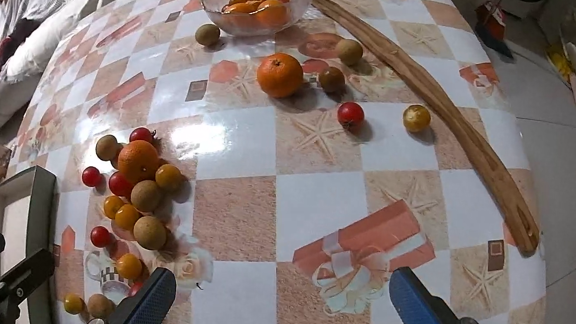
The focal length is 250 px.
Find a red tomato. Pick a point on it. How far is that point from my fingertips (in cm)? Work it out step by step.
Where the fingertips would meet: at (283, 267), depth ≈ 12.9 cm
Red tomato: at (350, 114), depth ≈ 17.8 cm
Ahead = object depth − fingertip depth = 17.8 − 12.9 = 4.9 cm
Right of the fingertips ≈ 5.1 cm
Down from the fingertips ≈ -9.9 cm
Distance = √(ahead² + right² + down²) = √(4.9² + 5.1² + (-9.9)²) = 12.2 cm
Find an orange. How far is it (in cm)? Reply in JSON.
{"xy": [279, 74], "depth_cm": 18.3}
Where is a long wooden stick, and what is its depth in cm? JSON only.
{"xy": [484, 159], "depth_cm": 16.1}
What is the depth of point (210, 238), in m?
0.185
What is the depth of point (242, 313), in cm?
16.9
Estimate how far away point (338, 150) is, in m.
0.191
